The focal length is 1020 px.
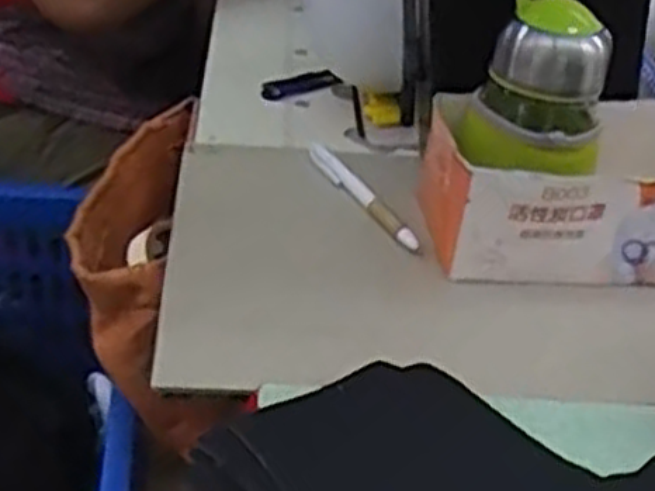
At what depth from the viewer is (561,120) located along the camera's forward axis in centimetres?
57.4

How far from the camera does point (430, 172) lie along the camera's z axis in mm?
628

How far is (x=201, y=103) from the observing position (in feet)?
2.42

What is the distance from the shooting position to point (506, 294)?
0.57 m

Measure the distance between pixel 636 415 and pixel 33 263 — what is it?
667mm

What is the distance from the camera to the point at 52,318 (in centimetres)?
102.6

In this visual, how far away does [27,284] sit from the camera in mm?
1009

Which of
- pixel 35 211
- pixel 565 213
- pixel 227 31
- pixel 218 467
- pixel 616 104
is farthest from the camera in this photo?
pixel 35 211

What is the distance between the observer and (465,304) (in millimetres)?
571

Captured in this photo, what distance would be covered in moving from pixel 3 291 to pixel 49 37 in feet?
0.82

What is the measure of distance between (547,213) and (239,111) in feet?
0.90

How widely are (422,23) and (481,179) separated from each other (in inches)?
5.70

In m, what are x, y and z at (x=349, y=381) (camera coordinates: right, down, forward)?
(0.010, 0.063, 0.465)

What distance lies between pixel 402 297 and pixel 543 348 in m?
0.10

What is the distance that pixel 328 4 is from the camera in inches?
29.14

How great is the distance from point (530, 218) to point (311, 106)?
0.26m

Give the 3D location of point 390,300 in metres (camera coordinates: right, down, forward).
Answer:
(0.034, 0.030, 0.553)

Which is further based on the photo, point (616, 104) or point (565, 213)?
point (616, 104)

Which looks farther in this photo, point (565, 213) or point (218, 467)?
point (565, 213)

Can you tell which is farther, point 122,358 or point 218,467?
point 122,358

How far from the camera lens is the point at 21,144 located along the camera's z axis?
3.187ft

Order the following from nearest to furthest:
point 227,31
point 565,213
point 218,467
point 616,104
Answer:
point 218,467
point 565,213
point 616,104
point 227,31

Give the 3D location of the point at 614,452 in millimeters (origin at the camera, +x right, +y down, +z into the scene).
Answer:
(131, 94, 453)
